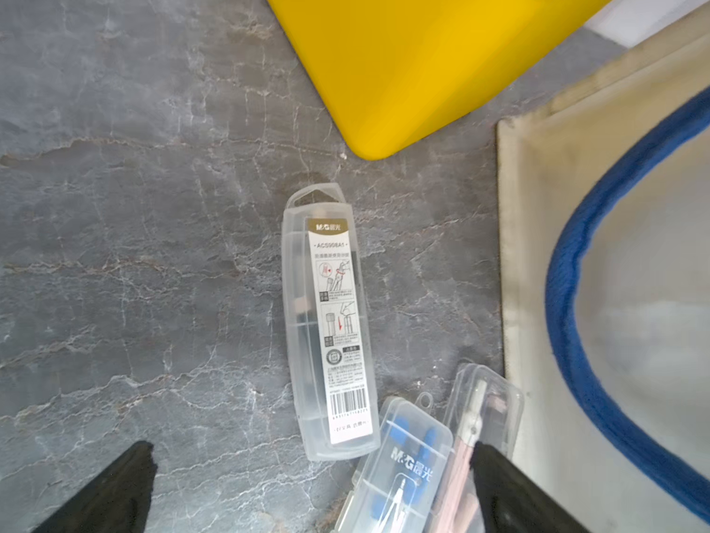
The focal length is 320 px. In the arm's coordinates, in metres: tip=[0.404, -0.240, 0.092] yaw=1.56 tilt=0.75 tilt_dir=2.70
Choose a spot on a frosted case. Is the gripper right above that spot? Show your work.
Frosted case: pixel (325, 323)
Going straight down, the gripper lands at: (260, 410)
Error right in the picture ≈ 0.028 m
Error up in the picture ≈ 0.042 m
Picture right, in the arm's axes = (cos(yaw), sin(yaw)) = (cos(1.56), sin(1.56)) = (0.011, 1.000)
Picture up, in the arm's axes = (-sin(yaw), cos(yaw)) = (-1.000, 0.011)
Move = error right × picture right + error up × picture up = 0.028 × (0.011, 1.000) + 0.042 × (-1.000, 0.011) = (-0.042, 0.028) m
Goal = tip + move = (0.404, -0.240) + (-0.042, 0.028) = (0.362, -0.212) m
Length of the move = √((-0.042)² + 0.028²) = 0.050 m
Lined up (within 0.02 m)? 0.050 ≥ 0.02, so no
